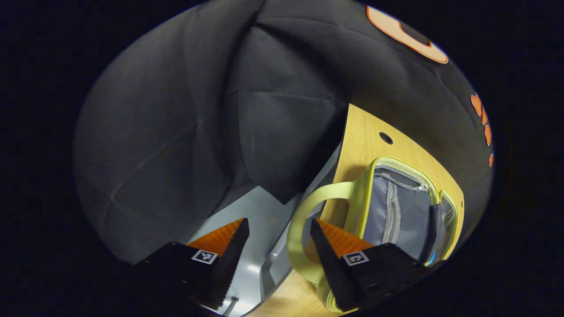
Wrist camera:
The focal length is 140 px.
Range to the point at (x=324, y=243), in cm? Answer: I'd say 9.2 cm.
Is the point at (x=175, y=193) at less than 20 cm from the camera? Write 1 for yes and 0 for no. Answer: 0
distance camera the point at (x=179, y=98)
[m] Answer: I'd say 0.242 m.
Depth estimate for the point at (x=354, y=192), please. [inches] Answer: It's 6.0 in away.
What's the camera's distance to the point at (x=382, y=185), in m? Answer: The depth is 0.202 m.
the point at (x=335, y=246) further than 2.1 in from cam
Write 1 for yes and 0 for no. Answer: 1
